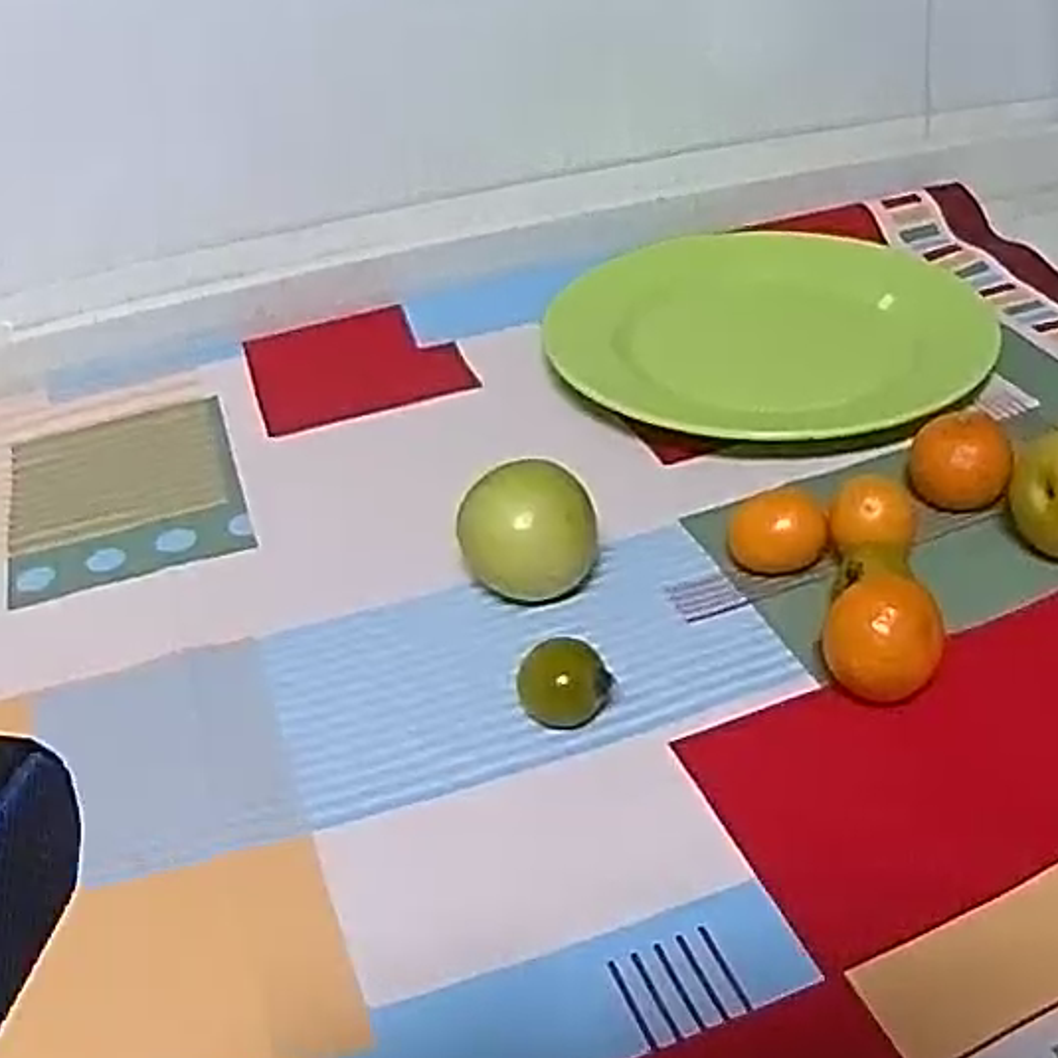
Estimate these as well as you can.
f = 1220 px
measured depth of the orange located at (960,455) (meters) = 0.455
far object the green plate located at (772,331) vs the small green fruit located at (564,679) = green plate
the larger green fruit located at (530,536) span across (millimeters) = 48
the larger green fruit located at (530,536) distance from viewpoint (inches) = 16.4
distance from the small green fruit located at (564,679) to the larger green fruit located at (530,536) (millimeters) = 61
